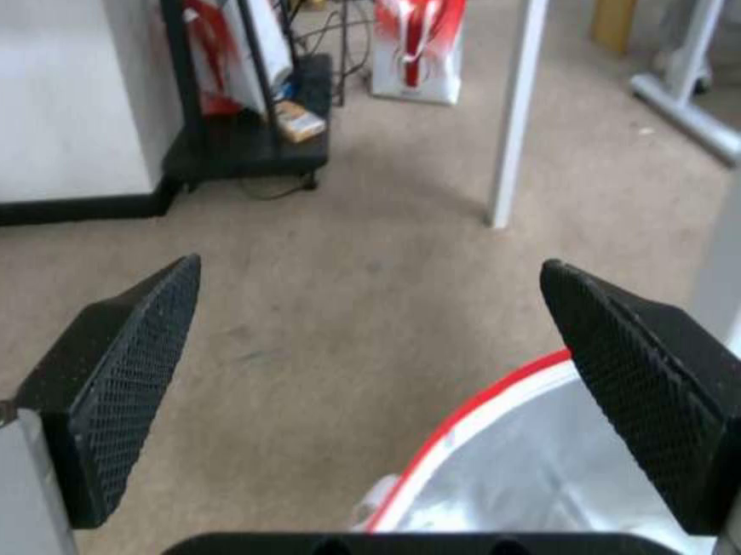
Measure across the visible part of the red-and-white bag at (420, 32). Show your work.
Real size ≈ 26.7 cm
Opposite edges: (375, 28), (461, 36)
Size in the image = √((461 − 375)² + (36 − 28)²) = 86 px
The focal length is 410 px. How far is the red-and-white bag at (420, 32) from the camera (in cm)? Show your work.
Distance from the camera = focal length × real size ÷ size in the image = 410 × 26.7 ÷ 86 = 127.3 cm
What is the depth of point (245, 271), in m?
0.833
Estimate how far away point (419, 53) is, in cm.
127.2
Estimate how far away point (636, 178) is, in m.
0.996
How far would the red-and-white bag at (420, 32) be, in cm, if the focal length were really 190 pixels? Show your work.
Distance from the camera = focal length × real size ÷ size in the image = 190 × 26.7 ÷ 86 = 59.0 cm
